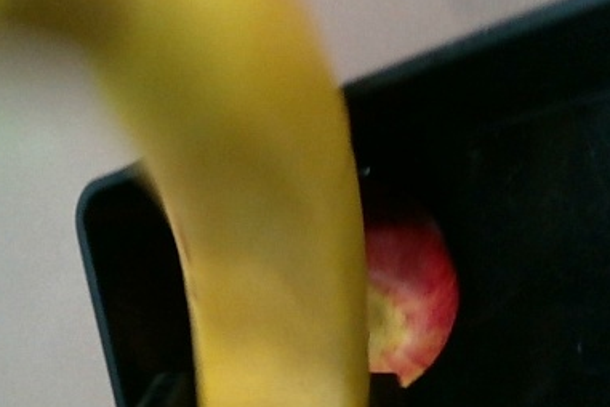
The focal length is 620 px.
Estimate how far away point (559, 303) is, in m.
0.209
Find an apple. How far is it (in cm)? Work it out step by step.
Position in the image: (410, 303)
Endpoints: (409, 199), (417, 378)
Size in pixels = √((417 - 409)² + (378 - 199)²) = 179 px
True size ≈ 5.7 cm
Distance from the camera = focal length · true size / size in pixels = 620 · 5.7 / 179 = 19.7 cm
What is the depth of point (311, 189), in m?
0.123
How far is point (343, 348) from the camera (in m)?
0.129
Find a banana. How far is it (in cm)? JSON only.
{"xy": [256, 260], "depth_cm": 12.5}
